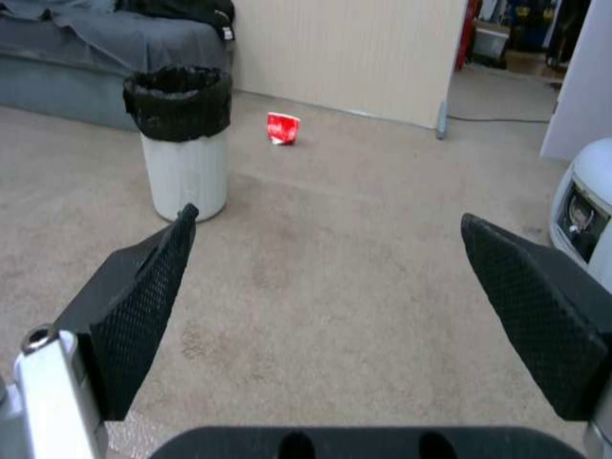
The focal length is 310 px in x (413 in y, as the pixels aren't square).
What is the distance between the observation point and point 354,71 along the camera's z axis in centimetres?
167.2

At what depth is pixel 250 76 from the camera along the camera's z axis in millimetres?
1831

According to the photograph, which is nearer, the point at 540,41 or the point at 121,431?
the point at 121,431

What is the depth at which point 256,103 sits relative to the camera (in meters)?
1.700

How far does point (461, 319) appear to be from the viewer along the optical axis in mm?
634

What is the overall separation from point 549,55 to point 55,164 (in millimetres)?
5857

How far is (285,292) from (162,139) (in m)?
0.378

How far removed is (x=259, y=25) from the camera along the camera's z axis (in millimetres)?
1721

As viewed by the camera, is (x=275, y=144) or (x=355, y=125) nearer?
(x=275, y=144)

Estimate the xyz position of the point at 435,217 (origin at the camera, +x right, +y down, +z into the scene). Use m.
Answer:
(0.386, -0.035, 0.944)

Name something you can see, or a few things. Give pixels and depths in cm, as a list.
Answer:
- bin (182, 143): 71.0 cm

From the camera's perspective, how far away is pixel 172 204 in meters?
0.779

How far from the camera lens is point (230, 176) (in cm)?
102.6

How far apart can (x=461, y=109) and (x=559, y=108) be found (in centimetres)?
65.1

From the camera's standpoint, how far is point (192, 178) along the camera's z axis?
0.757 meters

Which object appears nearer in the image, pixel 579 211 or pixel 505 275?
pixel 505 275

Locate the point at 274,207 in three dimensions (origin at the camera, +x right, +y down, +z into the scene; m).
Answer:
(-0.095, -0.053, 0.904)

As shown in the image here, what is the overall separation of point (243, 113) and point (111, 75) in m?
0.564
